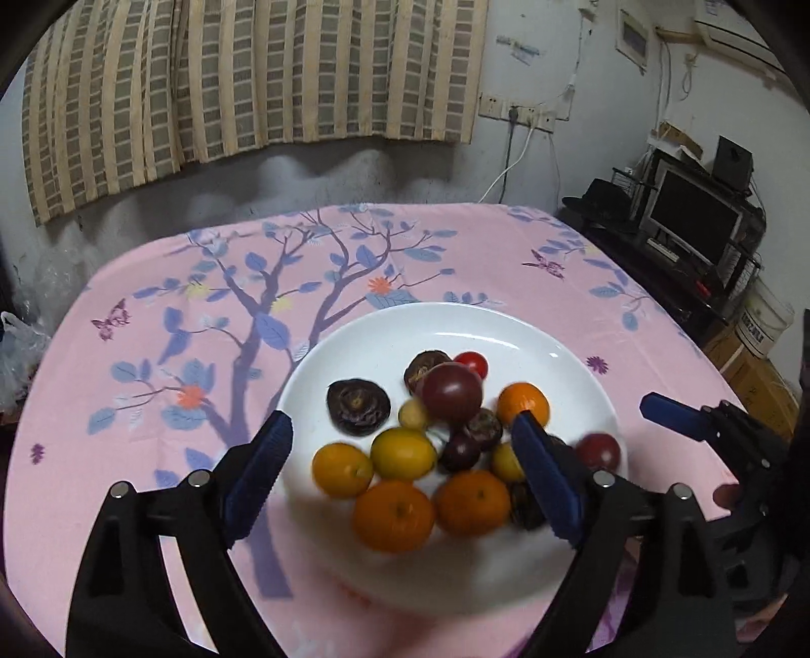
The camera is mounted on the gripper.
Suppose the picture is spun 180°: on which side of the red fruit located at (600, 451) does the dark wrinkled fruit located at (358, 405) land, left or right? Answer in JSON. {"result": "right"}
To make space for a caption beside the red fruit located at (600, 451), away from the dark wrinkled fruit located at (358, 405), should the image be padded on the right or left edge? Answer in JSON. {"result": "right"}
